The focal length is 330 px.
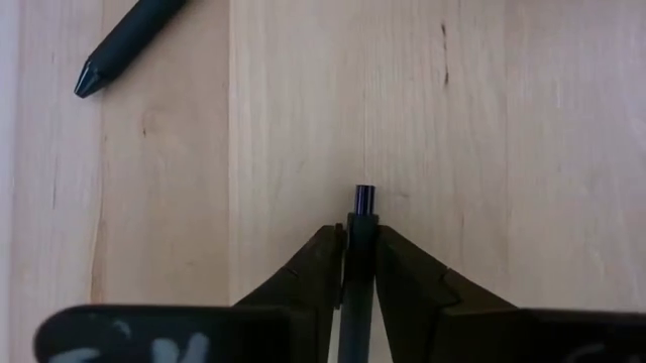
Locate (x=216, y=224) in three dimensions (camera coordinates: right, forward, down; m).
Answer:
(-0.035, 0.106, 0.013)

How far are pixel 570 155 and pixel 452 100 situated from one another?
0.038 m

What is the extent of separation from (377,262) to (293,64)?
68mm

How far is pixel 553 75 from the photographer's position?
0.098 meters

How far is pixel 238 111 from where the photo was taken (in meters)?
0.107

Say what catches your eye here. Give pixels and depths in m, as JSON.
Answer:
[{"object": "thin dark pen", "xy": [360, 218], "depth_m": 0.096}]

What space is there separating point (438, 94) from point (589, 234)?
0.200 feet

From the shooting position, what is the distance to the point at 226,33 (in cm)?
10.8

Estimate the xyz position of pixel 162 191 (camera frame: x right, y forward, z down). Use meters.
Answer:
(-0.055, 0.108, 0.002)

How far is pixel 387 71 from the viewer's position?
0.337 feet

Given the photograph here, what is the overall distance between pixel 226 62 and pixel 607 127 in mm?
119

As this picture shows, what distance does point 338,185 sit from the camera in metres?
0.103

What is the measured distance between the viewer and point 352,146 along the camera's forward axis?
103 mm

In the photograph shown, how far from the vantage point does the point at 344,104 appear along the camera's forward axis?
0.340 feet

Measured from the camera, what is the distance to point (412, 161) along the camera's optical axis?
101mm
